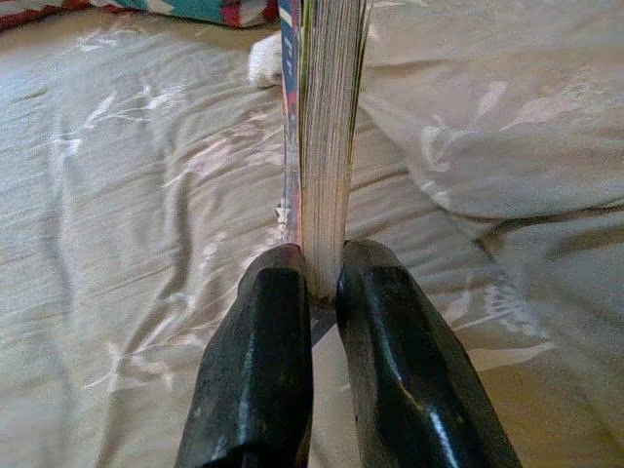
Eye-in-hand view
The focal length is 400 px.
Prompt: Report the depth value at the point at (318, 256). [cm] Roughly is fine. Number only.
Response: 9

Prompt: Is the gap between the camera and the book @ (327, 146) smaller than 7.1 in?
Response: yep

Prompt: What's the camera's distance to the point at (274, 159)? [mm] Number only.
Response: 462

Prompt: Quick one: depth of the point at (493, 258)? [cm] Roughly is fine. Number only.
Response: 32

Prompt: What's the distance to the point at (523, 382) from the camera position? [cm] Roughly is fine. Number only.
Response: 28

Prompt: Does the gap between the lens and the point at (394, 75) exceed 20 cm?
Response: yep

